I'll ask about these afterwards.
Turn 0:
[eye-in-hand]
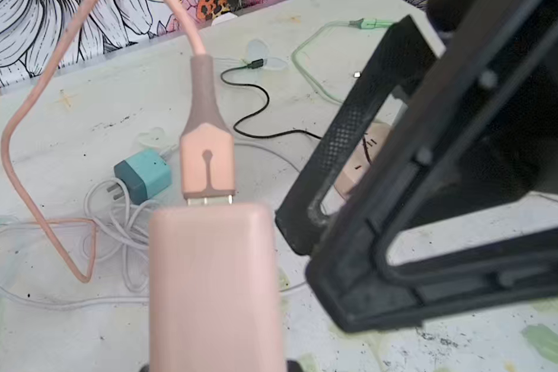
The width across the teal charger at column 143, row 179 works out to 0.050 metres.
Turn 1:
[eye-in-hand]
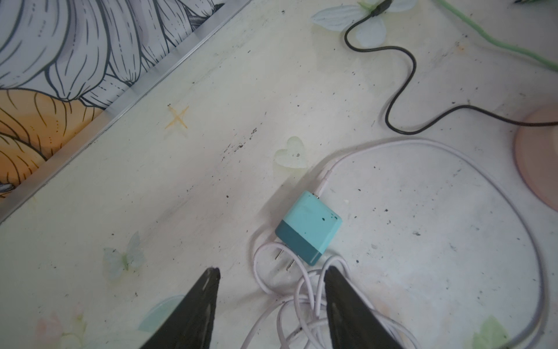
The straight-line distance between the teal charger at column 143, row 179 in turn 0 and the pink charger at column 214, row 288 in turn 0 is 0.323 metres.
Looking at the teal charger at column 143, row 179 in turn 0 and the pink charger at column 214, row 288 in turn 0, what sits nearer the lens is the pink charger.
